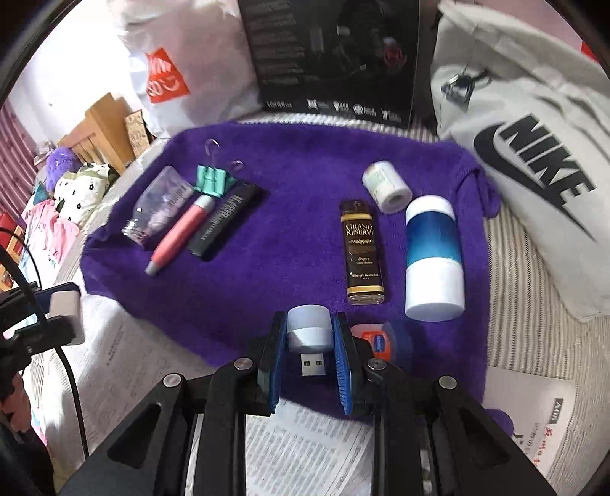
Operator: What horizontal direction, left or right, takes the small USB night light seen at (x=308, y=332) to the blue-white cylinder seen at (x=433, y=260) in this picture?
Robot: Right.
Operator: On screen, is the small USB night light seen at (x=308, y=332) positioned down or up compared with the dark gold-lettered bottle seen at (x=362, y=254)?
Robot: Down.
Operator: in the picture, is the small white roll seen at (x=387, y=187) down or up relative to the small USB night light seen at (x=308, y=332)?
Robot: Up.
